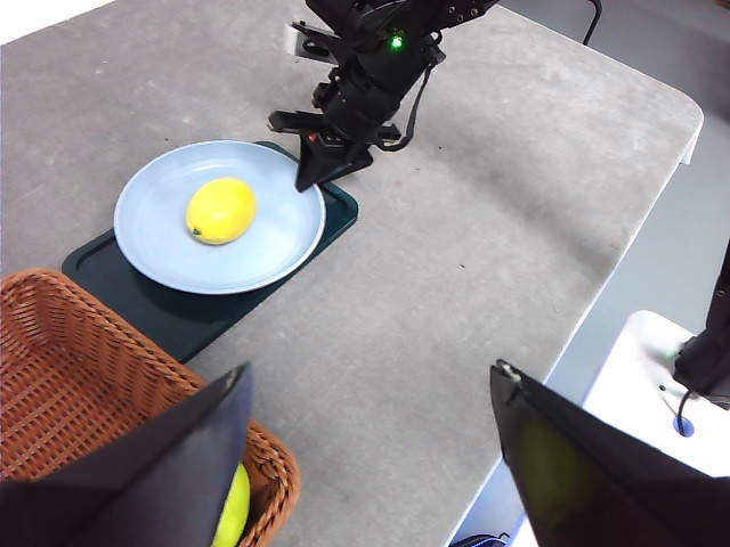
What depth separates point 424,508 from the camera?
0.400 meters

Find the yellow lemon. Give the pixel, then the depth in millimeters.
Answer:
[222, 210], 492 millimeters

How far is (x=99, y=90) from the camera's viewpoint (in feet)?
2.104

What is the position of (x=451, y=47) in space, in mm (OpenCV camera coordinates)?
(118, -345, 789)

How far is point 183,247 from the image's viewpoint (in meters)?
0.511

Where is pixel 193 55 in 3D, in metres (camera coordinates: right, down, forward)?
(-0.243, -0.296, 0.704)

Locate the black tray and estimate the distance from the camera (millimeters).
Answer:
[172, 313], 470 millimeters

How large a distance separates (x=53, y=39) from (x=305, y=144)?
1.440ft

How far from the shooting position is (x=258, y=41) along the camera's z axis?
738 millimetres

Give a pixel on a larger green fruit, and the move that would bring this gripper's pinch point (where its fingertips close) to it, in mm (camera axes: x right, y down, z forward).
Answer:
(234, 506), offset (-15, -1, -75)

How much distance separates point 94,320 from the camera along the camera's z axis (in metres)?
0.396

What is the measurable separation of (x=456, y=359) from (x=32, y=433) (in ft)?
1.140

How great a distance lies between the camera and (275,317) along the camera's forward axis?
1.587 feet

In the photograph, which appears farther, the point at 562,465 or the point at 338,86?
the point at 338,86

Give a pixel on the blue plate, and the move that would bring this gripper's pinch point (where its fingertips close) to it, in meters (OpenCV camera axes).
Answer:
[275,244], offset (-0.100, -0.057, 0.393)

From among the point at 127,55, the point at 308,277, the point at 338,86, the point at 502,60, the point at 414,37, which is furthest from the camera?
the point at 502,60

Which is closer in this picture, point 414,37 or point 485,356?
point 414,37

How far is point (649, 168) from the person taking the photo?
0.673 metres

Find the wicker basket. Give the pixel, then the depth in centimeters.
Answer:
[69, 365], 43.0 centimeters

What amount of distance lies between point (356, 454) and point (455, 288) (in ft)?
0.636

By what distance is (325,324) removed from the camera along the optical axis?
1.590 feet

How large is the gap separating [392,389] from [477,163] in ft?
1.060
